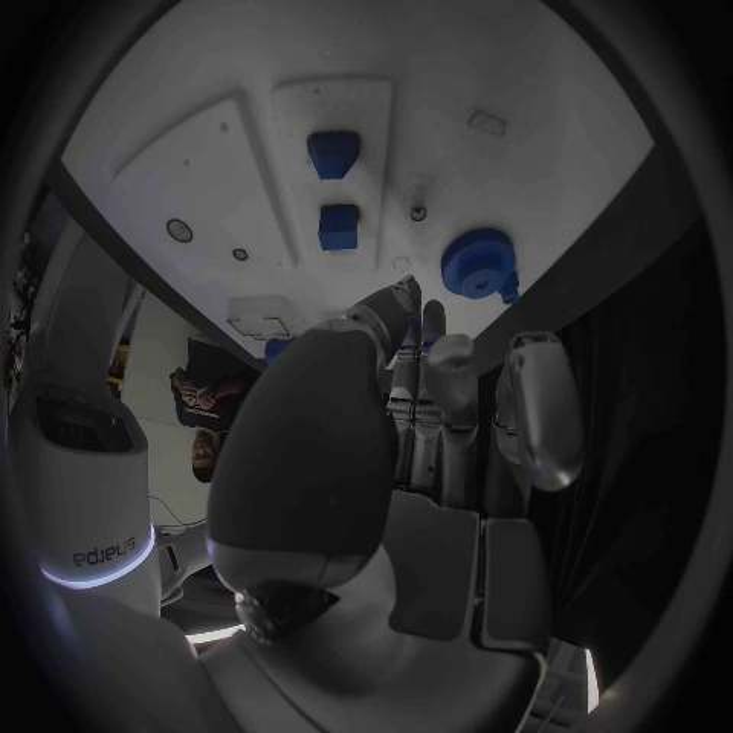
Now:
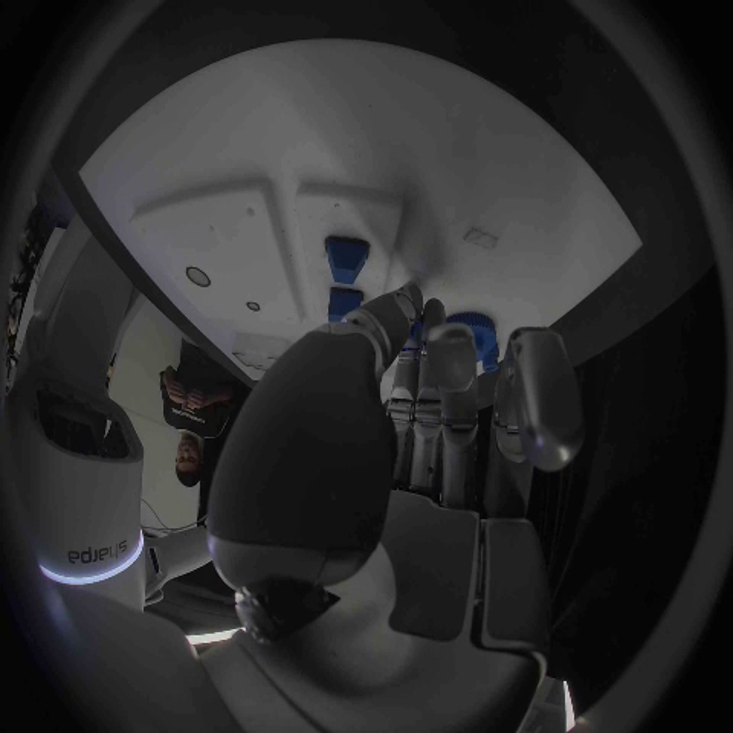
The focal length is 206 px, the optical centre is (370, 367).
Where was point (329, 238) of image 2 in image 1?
[311, 137]
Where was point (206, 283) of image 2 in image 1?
[189, 236]
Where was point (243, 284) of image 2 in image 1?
[225, 226]
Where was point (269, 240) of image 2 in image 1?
[247, 158]
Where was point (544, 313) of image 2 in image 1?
[564, 230]
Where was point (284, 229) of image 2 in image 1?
[263, 146]
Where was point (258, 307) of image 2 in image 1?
[246, 255]
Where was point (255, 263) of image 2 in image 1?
[235, 193]
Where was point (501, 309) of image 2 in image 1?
[518, 221]
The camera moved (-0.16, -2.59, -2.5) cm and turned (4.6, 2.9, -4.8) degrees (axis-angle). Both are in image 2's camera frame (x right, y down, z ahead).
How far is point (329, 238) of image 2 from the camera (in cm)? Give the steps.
Same point in image 1: (311, 137)
Lens distortion: too large to triangulate
Depth by eye ~ 10.0 cm
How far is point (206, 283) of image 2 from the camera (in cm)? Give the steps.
Same point in image 1: (189, 236)
Lens distortion: too large to triangulate
Depth by eye ~ 12.9 cm
